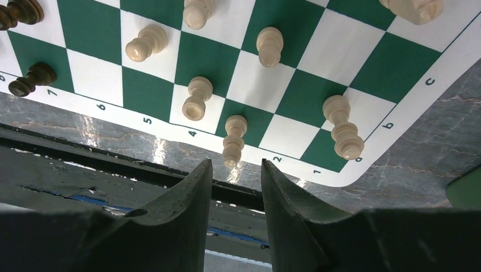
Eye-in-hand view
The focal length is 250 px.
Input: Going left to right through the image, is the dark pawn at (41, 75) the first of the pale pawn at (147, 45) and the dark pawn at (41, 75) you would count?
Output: Yes.
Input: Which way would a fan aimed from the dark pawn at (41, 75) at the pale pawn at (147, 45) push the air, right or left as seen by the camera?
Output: Right.
